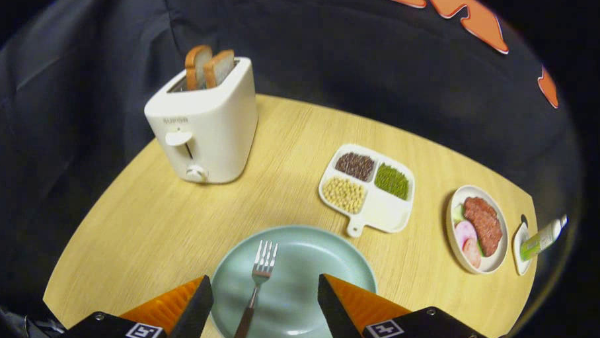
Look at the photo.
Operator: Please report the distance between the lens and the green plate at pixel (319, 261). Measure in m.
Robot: Its depth is about 0.260 m.
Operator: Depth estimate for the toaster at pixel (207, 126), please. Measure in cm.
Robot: The depth is 23.7 cm.
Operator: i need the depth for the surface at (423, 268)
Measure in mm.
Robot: 265 mm or so.
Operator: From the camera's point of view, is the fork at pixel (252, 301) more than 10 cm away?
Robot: Yes.
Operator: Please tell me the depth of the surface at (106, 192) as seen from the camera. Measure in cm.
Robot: Roughly 30.1 cm from the viewpoint.
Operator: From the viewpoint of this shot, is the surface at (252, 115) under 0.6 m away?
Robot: Yes.
